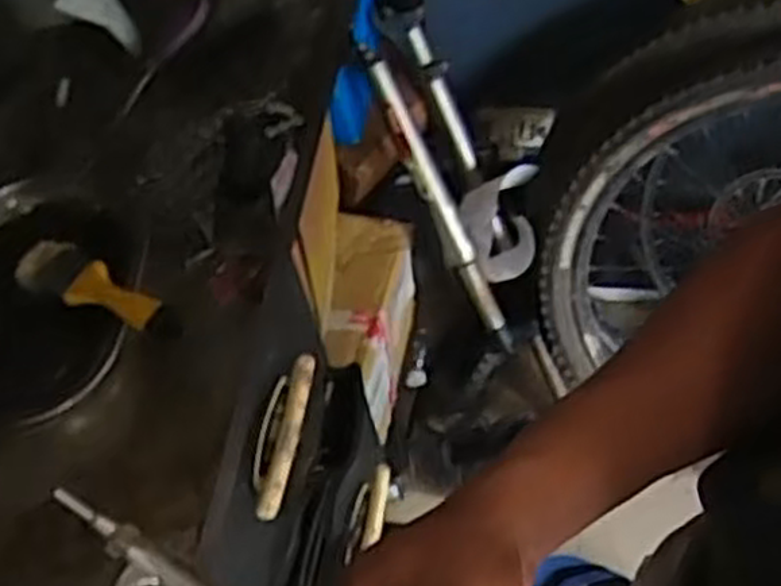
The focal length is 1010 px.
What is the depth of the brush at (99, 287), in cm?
70.9
